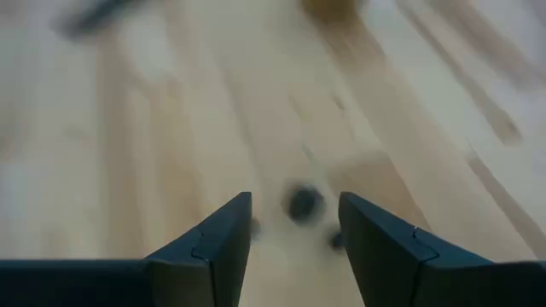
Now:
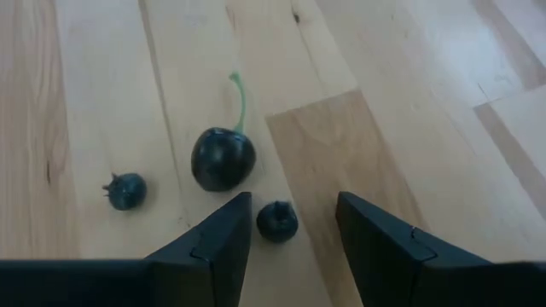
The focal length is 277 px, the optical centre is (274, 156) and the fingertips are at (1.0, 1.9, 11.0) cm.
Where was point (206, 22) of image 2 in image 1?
[278, 110]
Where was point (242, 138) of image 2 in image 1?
[311, 186]
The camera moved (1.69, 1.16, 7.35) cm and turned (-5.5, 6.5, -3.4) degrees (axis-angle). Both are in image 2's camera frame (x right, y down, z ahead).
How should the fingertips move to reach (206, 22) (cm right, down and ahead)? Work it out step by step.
In image 1: (278, 110)
Lens distortion: small
Corrected for the turn = (278, 110) rotated by (5.5, -6.5, 3.4) degrees = (250, 81)
Parallax in y = 81 - 22 = 59 px
Pixels from centre = 81 - 156 = -75 px
Depth = (focal length × move down - pixels from centre × move ahead) / parallax = (277 × 1.16 - (-75) × 7.35) / 59 = (321.32 - (-551.25)) / 59 = 872.57 / 59 = 14.8 cm
Right of the camera = (x - centre x) × depth / focal length = (206 - 274) × 14.8 / 277 = -3.6 cm
Down from the camera = (y - centre y) × depth / focal length = (22 - 156) × 14.8 / 277 = -7.2 cm
Offset = (right, down, depth) - fingertips = (-3.6, -7.2, 14.8) - (1.0, 1.9, 11.0) = (-4.6, -9.1, 3.8) cm
Would closing now pinch that exact spot? no
